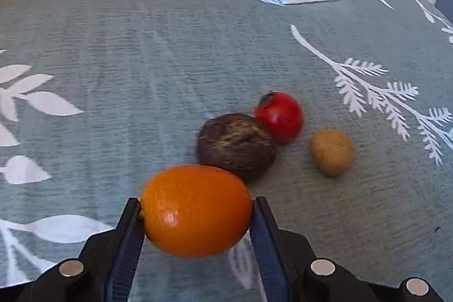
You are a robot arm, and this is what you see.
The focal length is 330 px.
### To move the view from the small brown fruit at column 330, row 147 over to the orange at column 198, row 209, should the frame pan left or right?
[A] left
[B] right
A

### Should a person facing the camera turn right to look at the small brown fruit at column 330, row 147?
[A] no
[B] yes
A

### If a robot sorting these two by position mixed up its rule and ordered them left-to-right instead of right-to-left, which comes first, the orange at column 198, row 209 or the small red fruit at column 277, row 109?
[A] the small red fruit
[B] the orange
B

